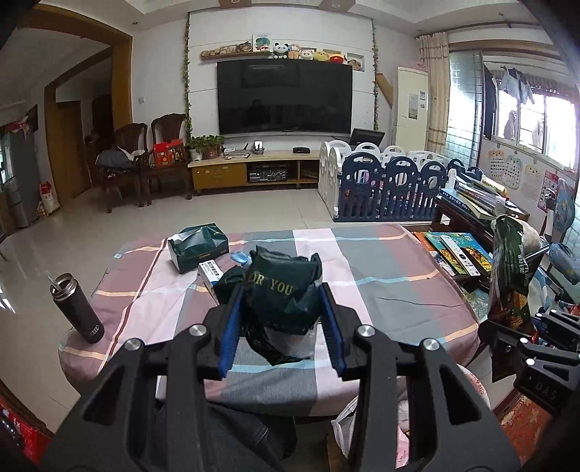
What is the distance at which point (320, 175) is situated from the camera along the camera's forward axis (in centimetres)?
230.4

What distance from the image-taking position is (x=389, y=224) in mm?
767

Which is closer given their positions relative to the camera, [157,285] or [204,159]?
[157,285]

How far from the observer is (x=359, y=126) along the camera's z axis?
8.523ft

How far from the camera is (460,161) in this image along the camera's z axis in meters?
2.070

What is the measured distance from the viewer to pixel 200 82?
7.057ft

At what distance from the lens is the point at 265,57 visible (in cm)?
205.1

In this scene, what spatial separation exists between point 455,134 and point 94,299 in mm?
3576

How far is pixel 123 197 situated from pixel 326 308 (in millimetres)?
3356

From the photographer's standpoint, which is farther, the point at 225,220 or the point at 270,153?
the point at 270,153

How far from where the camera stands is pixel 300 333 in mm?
95

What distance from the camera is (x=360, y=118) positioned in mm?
2542

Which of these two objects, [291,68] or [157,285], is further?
[291,68]

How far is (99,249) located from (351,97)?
10.755ft

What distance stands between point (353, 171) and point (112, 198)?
2951 millimetres

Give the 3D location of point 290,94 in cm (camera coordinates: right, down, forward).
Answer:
(11.9, -166.7, 231.8)

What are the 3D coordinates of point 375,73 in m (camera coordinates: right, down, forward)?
(1.276, -2.150, 2.229)

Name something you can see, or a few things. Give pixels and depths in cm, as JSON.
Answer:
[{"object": "crumpled green bag", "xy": [283, 291], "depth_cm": 9.5}, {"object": "white box", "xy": [212, 272], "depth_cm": 51.8}]
